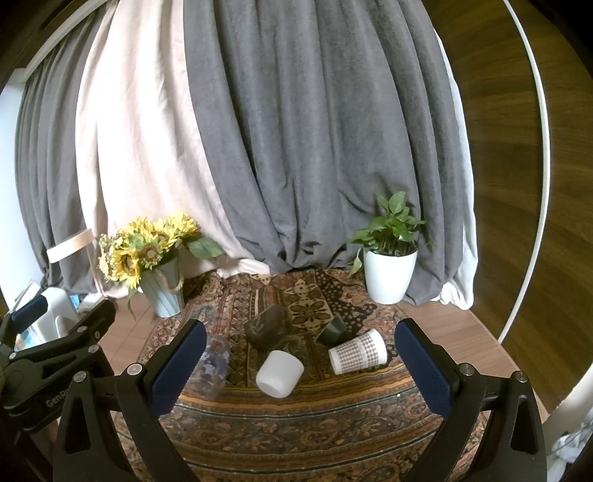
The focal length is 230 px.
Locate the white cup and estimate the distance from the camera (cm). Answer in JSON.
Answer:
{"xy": [280, 373], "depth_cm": 33.7}

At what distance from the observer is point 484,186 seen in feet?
1.323

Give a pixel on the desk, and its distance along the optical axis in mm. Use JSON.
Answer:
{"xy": [445, 326], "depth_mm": 459}

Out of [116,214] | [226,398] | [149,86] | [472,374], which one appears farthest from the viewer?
[116,214]

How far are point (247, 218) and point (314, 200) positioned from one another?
0.627ft

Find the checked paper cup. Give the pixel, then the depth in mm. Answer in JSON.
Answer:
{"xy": [358, 351], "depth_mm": 369}

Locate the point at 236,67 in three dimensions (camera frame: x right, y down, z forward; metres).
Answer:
(-0.156, -0.461, 0.407)

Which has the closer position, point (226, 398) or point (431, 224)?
point (226, 398)

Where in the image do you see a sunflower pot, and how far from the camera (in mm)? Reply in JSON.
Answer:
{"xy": [163, 289], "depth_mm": 522}

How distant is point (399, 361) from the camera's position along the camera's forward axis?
394 mm

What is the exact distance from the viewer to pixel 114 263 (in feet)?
1.324

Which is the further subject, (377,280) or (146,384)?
(377,280)

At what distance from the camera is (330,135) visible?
1.593 ft

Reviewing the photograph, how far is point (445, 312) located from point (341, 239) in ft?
1.173

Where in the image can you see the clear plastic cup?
(213, 367)

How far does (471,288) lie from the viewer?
480mm

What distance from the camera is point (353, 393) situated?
0.343 meters

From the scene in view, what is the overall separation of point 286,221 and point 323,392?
1.441 feet

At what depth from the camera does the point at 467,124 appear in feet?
1.247

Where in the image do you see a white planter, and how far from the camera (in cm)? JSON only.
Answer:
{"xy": [389, 274], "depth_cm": 51.8}

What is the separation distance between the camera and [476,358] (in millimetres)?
346

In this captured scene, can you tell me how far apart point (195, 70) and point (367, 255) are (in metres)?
0.704

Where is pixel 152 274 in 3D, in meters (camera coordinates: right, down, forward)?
(-0.366, 0.049, 0.485)
